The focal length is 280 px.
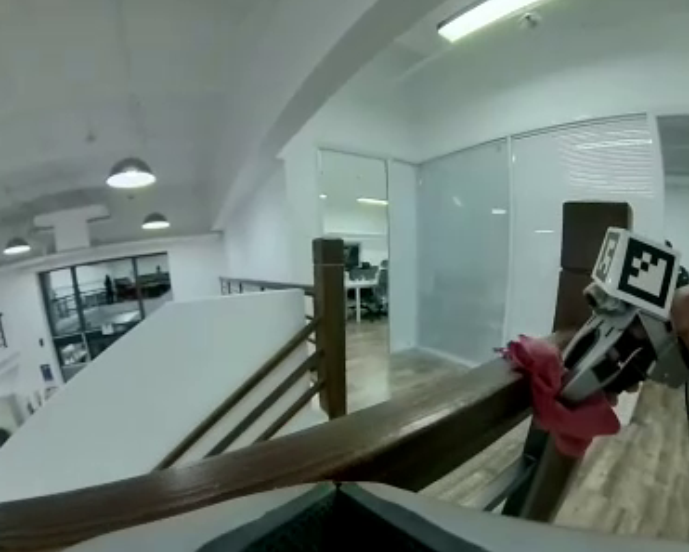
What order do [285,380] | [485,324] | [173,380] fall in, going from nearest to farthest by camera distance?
[173,380]
[285,380]
[485,324]

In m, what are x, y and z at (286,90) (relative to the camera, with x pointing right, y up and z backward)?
(-0.358, 1.223, -1.748)

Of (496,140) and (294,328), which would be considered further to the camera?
(496,140)

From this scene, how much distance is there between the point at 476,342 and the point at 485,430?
3.151 metres

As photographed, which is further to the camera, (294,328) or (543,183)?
(543,183)

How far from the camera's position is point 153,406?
1.326 m

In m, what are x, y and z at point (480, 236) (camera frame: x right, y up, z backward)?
(1.450, 0.463, -2.959)

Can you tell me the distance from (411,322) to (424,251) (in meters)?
0.949

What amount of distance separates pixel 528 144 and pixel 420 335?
102.32 inches

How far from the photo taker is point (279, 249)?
3.167m

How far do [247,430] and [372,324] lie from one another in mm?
4010

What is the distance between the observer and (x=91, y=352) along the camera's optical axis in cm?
587.4

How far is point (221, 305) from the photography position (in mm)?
1560

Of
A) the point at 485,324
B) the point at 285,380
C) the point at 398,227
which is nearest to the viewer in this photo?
the point at 285,380

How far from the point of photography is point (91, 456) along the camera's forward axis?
3.628ft

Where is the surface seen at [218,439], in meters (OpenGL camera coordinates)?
(-0.811, -0.999, -1.478)

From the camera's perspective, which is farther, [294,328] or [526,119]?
[526,119]

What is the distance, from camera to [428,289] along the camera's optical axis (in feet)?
11.903

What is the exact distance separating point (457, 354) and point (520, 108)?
8.993ft

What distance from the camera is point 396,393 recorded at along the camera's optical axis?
2438 millimetres

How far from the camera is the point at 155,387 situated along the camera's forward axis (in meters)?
1.343

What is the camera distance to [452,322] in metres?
3.298

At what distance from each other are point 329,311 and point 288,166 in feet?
5.740
